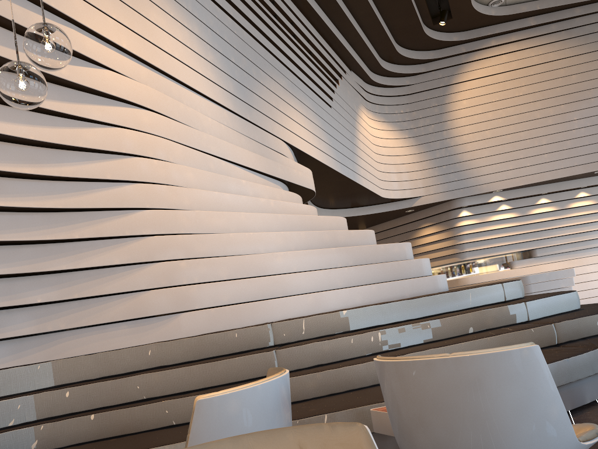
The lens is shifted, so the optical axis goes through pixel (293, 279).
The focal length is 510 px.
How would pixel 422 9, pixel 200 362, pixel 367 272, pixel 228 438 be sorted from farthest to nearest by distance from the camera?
pixel 422 9 → pixel 367 272 → pixel 200 362 → pixel 228 438

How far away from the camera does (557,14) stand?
399 inches

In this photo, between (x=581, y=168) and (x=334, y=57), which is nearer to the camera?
(x=334, y=57)

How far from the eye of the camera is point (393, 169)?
1055cm

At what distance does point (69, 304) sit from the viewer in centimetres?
326

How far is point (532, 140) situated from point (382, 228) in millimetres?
3725

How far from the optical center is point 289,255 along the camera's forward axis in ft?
13.4

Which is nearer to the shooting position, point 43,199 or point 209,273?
point 43,199

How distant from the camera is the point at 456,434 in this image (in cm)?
153

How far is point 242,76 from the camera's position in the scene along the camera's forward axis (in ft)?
16.7

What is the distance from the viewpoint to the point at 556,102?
1026 cm

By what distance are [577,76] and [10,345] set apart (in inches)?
438

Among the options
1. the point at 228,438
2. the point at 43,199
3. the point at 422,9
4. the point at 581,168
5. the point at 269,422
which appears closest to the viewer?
the point at 228,438

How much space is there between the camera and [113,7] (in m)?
3.43

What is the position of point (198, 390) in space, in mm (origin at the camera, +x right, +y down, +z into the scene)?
(-617, 723, 3373)

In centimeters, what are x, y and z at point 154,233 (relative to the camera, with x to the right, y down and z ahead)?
(-93, -31, 347)

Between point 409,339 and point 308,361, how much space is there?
2.70 ft

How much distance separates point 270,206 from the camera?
14.9 feet

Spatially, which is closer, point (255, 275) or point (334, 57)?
point (255, 275)

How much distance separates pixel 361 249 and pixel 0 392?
9.61 feet

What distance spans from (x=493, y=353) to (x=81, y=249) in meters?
2.63

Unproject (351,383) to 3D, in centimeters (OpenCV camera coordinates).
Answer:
(39, 68, 340)

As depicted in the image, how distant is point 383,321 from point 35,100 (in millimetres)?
2845
